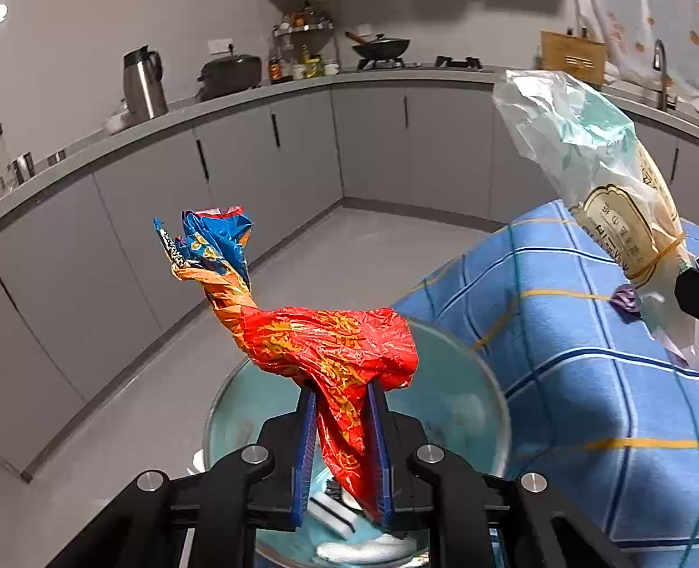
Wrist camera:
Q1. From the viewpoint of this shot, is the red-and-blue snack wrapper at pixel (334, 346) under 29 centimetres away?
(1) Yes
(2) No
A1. 1

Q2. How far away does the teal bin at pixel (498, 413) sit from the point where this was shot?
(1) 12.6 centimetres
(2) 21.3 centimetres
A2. 2

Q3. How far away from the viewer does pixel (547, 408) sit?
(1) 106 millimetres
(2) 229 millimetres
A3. 2

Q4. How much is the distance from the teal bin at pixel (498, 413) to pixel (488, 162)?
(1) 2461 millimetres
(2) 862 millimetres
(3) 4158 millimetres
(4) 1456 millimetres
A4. 4

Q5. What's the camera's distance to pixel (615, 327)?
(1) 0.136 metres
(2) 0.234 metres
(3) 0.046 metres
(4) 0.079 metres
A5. 2

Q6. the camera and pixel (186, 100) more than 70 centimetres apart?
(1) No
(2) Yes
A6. 2

